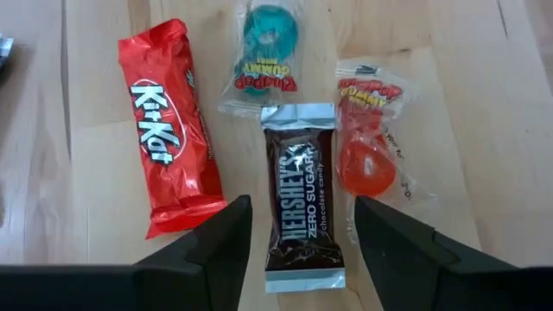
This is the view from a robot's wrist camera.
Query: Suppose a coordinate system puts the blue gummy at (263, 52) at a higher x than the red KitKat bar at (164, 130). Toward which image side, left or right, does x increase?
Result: Right
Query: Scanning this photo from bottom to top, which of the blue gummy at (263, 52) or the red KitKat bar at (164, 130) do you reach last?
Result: The blue gummy
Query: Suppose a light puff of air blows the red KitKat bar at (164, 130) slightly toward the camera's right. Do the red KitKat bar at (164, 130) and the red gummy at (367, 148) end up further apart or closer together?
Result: Closer together
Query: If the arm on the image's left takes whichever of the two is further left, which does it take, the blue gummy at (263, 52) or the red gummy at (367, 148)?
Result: The blue gummy
